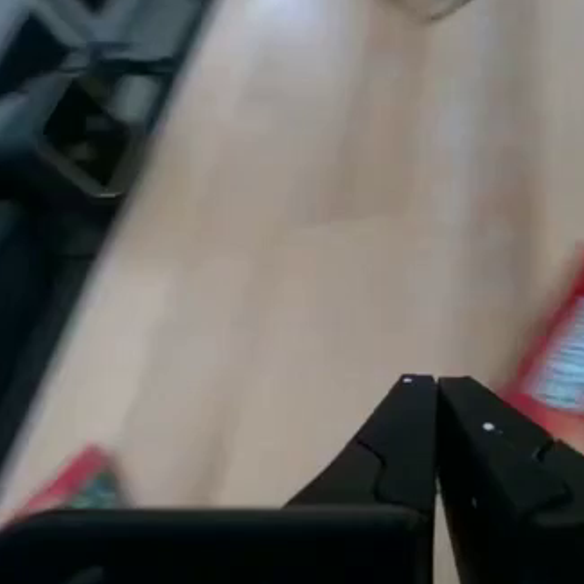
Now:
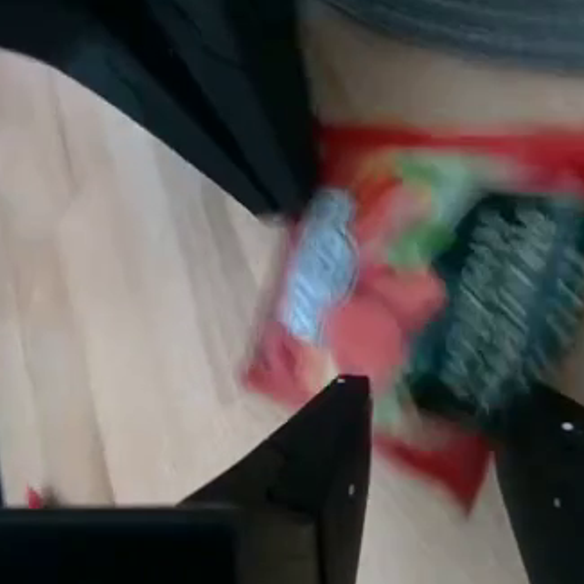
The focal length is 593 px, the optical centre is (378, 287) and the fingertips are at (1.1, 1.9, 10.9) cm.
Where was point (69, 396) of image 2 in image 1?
[203, 388]
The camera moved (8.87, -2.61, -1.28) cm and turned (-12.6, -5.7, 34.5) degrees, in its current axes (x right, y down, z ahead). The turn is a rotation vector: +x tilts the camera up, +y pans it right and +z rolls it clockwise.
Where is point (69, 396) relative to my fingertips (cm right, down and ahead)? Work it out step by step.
In image 1: (203, 388)
Lens distortion: small
With the camera's turn undone = (203, 388) rotated by (12.6, 5.7, -34.5) degrees = (312, 324)
Parallax in x = 312 − 69 = 243 px
Pixels from centre = 312 − 378 = -66 px
Depth = (focal length × move right − pixels from centre × move ahead) ÷ parallax = (593 × 8.87 − (-66) × (-1.28)) ÷ 243 = (5259.91 − 84.48) ÷ 243 = 5175.43 ÷ 243 = 21.3 cm
Right of the camera = (x − centre x) × depth ÷ focal length = (69 − 378) × 21.3 ÷ 593 = -11.1 cm
Down from the camera = (y − centre y) × depth ÷ focal length = (396 − 287) × 21.3 ÷ 593 = 3.9 cm
Offset = (right, down, depth) − fingertips = (-11.1, 3.9, 21.3) − (1.1, 1.9, 10.9) = (-12.2, 2.0, 10.4) cm
Between the fingers? no
